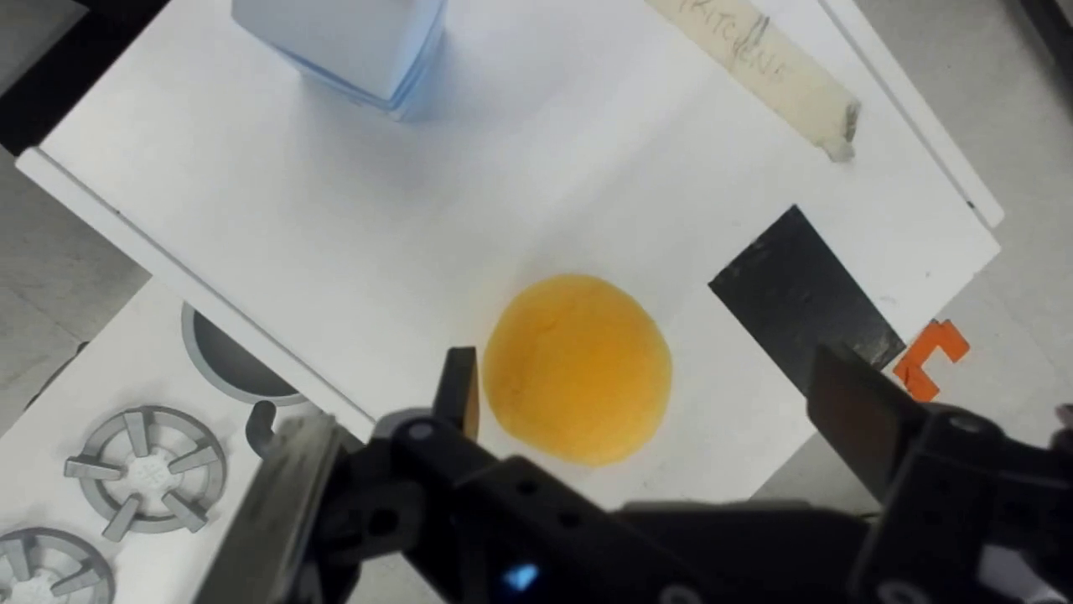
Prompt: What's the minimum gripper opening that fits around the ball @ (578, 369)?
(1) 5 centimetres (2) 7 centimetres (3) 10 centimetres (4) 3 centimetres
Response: 2

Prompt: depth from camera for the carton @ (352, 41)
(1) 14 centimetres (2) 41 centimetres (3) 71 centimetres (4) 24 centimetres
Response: 1

